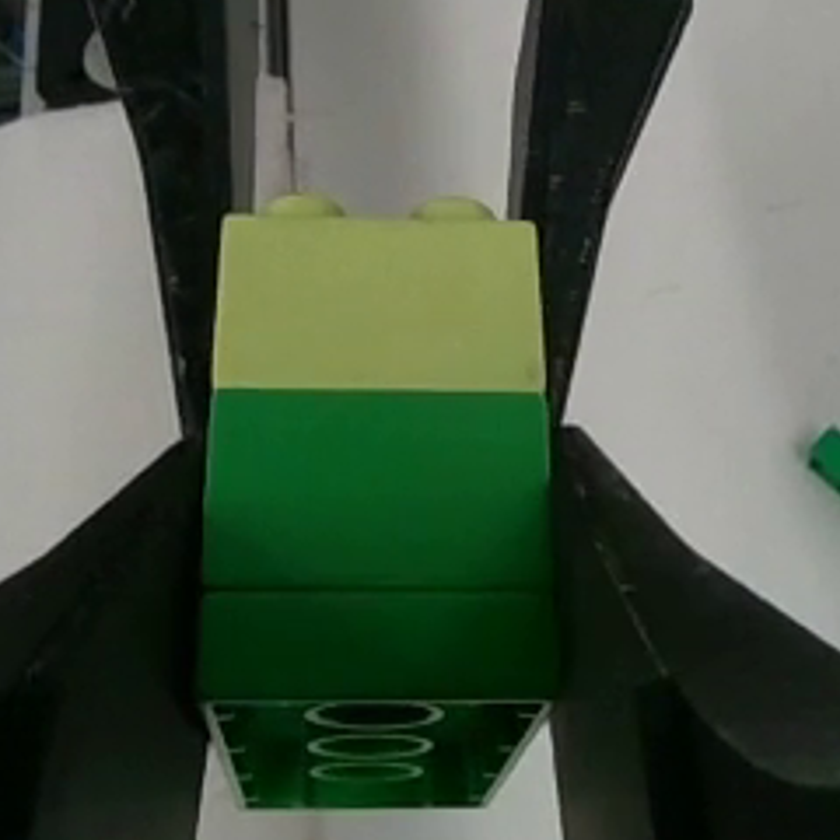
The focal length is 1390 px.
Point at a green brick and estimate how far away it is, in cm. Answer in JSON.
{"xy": [337, 488], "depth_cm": 12.8}
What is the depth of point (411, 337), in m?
0.14
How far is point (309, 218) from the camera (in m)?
0.14
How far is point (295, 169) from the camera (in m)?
0.44
